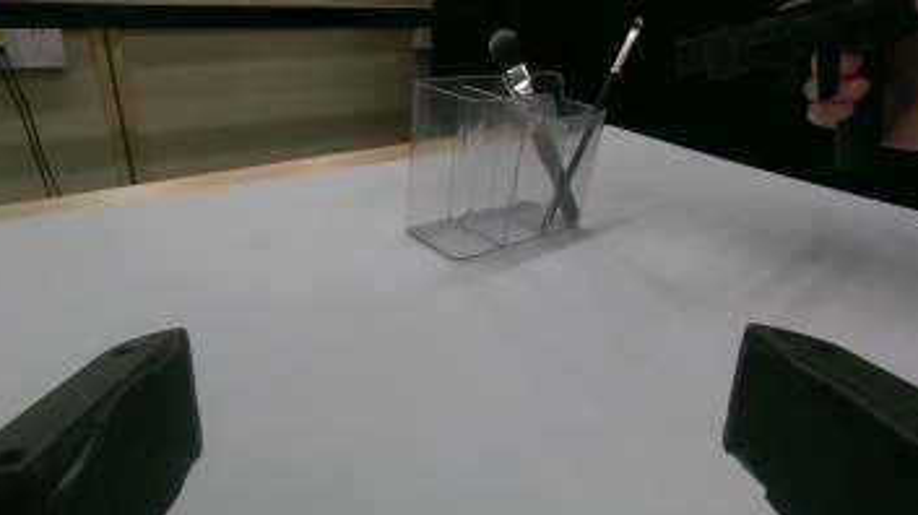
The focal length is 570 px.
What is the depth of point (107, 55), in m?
1.249
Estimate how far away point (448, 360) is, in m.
0.274
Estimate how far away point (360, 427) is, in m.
0.229
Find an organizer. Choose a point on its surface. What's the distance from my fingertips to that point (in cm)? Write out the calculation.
Where the fingertips would meet: at (454, 349), depth ≈ 11.4 cm
Organizer: at (503, 154), depth ≈ 33.9 cm
Forward = object depth - fingertip depth = 33.9 - 11.4 = 22.5 cm
Right of the fingertips ≈ 4.8 cm
Down from the fingertips ≈ -10.2 cm
Straight-line distance = √(forward² + right² + down²) = √(22.5² + 4.8² + (-10.2)²) = 25.2 cm
